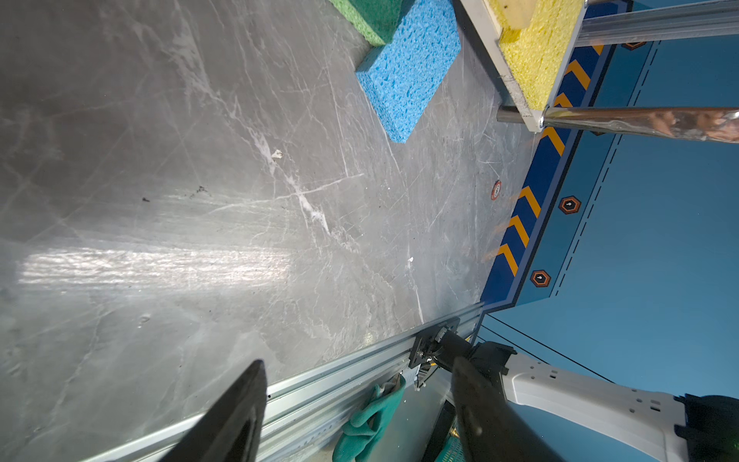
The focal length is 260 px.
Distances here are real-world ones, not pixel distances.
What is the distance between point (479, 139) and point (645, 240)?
515 mm

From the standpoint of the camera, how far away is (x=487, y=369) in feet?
1.461

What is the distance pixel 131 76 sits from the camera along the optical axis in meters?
0.122

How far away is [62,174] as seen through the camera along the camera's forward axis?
0.116 meters

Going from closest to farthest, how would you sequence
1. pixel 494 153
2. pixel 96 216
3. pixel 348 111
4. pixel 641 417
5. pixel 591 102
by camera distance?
pixel 96 216 → pixel 348 111 → pixel 641 417 → pixel 494 153 → pixel 591 102

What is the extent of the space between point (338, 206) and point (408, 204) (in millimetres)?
117

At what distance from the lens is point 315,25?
17.5 centimetres

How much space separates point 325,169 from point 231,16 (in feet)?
0.349

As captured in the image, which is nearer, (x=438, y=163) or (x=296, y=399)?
(x=296, y=399)

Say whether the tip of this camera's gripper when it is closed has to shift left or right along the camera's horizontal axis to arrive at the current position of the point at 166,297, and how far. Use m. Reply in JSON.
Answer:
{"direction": "left", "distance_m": 0.120}

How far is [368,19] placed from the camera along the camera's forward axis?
0.592 ft

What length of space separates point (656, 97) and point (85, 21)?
0.956 metres

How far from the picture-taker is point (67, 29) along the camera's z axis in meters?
0.105

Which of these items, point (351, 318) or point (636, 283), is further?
point (636, 283)

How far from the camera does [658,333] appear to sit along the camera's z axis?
563 millimetres

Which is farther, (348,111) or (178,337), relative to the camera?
(348,111)

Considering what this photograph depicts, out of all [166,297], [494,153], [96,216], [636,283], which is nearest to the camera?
[96,216]

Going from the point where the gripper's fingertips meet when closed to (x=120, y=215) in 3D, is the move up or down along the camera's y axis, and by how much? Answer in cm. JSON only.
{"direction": "up", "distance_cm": 5.6}

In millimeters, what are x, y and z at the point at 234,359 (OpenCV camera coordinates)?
(-102, 101, 211)

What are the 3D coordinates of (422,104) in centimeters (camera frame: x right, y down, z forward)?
(6.2, -11.3, 25.5)

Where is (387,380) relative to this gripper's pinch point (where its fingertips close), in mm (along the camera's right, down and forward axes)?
(48, 194, 345)

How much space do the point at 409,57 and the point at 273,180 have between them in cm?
15.4

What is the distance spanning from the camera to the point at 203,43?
13.6 cm

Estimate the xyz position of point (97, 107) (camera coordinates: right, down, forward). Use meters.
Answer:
(-0.119, -0.050, 0.117)

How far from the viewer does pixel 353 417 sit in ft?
1.176

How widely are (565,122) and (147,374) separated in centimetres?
53.3

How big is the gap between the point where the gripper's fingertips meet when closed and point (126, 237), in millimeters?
140
